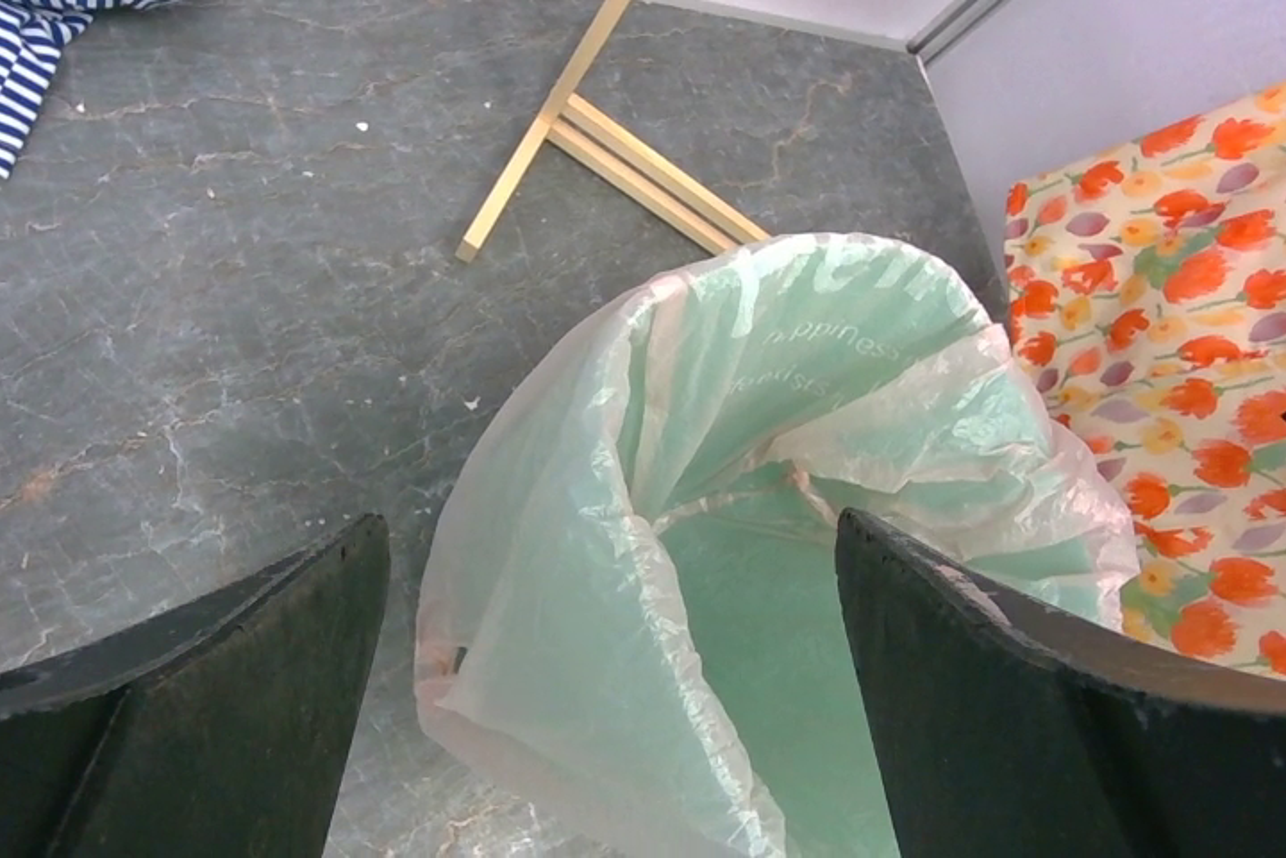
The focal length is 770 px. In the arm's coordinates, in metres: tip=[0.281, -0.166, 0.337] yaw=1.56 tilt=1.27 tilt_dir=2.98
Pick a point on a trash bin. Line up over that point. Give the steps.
Trash bin: at (793, 385)
Where the gripper would land: (352, 650)
Gap right in the image ~ 0.163 m
Gap up in the image ~ 0.115 m
Image right, in the arm's axes = (cos(yaw), sin(yaw)) = (cos(1.56), sin(1.56)) = (0.011, 1.000)
Image up, in the arm's axes = (-sin(yaw), cos(yaw)) = (-1.000, 0.011)
Move = gap right * image right + gap up * image up = 0.163 * (0.011, 1.000) + 0.115 * (-1.000, 0.011) = (-0.113, 0.164) m
Goal = tip + move = (0.281, -0.166) + (-0.113, 0.164) = (0.168, -0.002) m
Distance to move = sqrt((-0.113)**2 + 0.164**2) = 0.199 m
Lined up before moving (within 0.02 m)? 0.199 >= 0.02, so no
